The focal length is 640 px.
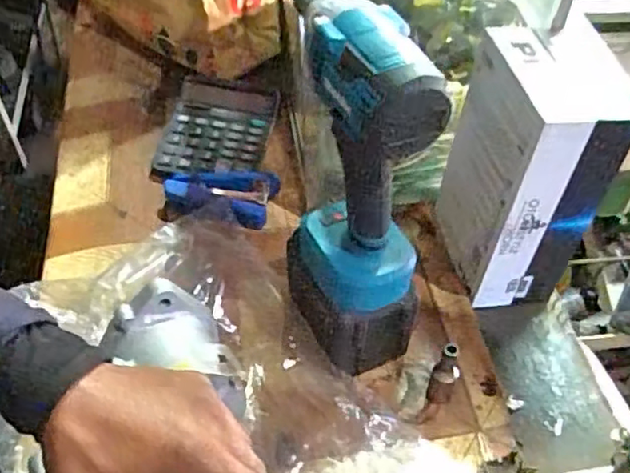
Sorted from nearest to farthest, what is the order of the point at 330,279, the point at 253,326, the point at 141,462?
the point at 141,462
the point at 330,279
the point at 253,326

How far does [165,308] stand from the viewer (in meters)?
0.46

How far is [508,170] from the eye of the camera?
51.7cm

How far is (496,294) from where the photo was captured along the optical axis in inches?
23.55

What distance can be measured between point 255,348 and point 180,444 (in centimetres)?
25.1

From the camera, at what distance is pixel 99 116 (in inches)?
33.34

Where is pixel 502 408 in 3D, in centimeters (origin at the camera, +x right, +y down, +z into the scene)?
(16.1, 14.8, 53.2)

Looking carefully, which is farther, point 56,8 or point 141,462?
point 56,8

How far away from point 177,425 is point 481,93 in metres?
0.39

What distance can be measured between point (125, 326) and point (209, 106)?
0.41m

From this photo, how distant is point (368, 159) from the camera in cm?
42.5

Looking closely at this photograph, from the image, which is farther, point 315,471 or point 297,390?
point 297,390

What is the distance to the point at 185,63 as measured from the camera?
2.896ft

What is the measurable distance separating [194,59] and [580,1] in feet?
2.67

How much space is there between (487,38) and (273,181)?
0.28 meters

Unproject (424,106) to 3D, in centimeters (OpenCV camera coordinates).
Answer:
(6.4, -7.4, 37.4)

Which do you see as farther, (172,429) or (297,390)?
(297,390)

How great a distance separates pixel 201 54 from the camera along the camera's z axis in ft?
2.85

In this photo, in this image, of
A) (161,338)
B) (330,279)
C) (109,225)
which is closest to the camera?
(161,338)

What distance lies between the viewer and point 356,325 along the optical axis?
500 mm

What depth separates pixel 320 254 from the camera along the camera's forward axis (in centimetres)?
50.2

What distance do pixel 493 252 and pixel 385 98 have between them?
23.2cm

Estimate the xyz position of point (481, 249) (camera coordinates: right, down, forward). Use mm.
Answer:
(150, 12, 570)
